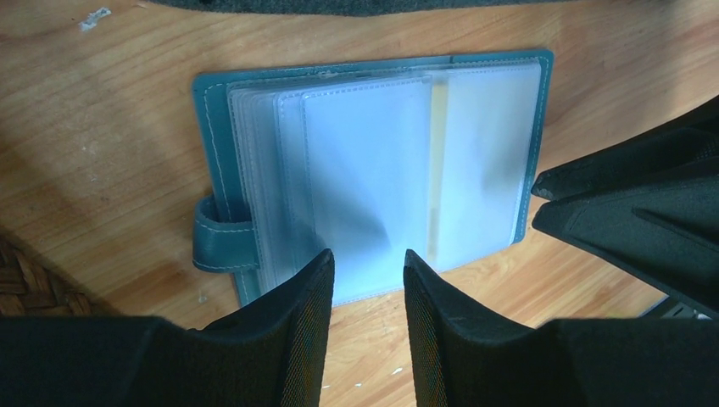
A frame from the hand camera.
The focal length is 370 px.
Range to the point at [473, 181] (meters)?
0.175 meters
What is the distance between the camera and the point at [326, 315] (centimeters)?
12.4 centimeters
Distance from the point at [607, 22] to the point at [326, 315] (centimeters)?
19.9 centimeters
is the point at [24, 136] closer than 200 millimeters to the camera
Yes
